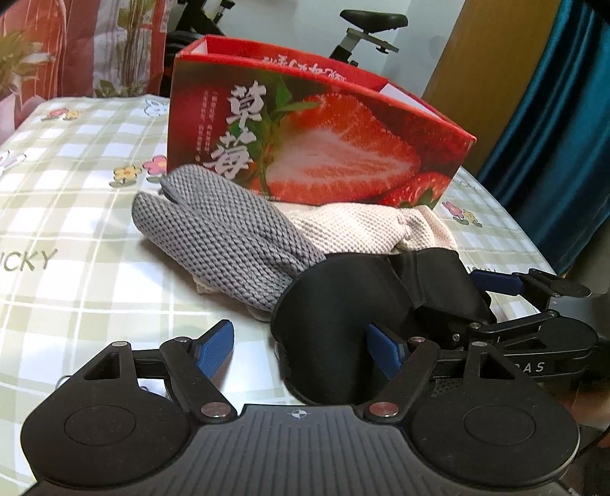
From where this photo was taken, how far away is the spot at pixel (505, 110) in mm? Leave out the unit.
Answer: 643
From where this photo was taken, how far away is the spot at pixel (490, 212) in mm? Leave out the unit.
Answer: 459
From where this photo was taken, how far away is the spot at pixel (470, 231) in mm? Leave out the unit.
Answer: 370
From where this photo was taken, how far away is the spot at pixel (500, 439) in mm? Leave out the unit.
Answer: 40
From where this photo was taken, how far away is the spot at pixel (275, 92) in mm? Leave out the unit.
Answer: 192
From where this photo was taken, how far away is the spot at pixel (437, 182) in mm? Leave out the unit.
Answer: 293
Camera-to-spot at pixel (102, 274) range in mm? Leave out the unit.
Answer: 167
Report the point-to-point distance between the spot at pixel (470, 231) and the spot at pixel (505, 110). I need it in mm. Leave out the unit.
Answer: 650
